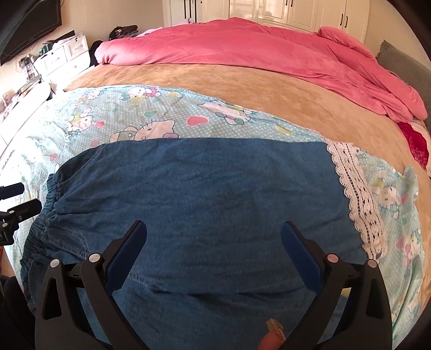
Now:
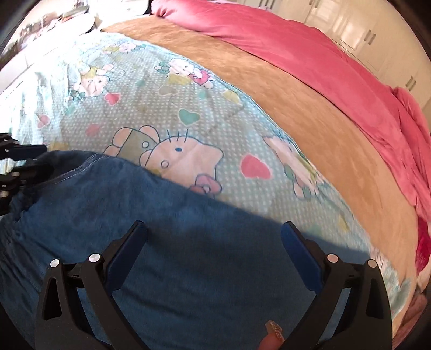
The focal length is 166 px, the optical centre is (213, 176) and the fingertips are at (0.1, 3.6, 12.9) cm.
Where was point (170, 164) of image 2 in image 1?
[147, 136]
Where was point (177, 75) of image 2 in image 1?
[136, 97]
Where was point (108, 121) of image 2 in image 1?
[103, 134]
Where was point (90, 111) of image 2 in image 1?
[88, 135]
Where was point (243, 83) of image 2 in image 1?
[180, 84]
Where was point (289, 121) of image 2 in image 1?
[218, 91]
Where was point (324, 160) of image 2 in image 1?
[251, 102]
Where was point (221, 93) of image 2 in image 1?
[166, 95]
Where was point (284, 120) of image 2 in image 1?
[213, 92]
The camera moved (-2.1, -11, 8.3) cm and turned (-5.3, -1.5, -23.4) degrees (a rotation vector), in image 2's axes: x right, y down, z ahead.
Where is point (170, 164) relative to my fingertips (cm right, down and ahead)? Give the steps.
Same point in image 1: (147, 136)
Lens distortion: too large to triangulate
Depth by eye ≈ 15.4 cm
Right of the camera = (x - centre x) · depth / focal length = (170 - 213) · 15.4 / 166 = -4.0 cm
Down from the camera = (y - centre y) · depth / focal length = (164 - 176) · 15.4 / 166 = -1.1 cm
From the fingertips = (right, down, depth) - fingertips = (-4.0, -1.1, 15.4) - (0.1, 3.6, 12.9) = (-4.1, -4.7, 2.5) cm
Between the fingers? no
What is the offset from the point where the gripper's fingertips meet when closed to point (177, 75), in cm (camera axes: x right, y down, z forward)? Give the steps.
Same point in image 1: (136, 97)
Lens distortion: too large to triangulate
Depth by eye ≈ 22.6 cm
Right of the camera ≈ -5.8 cm
Down from the camera ≈ -16.3 cm
From the fingertips = (right, down, depth) - fingertips = (-5.8, -16.3, 22.6) - (0.1, 3.6, 12.9) = (-5.9, -19.9, 9.7) cm
Between the fingers? no
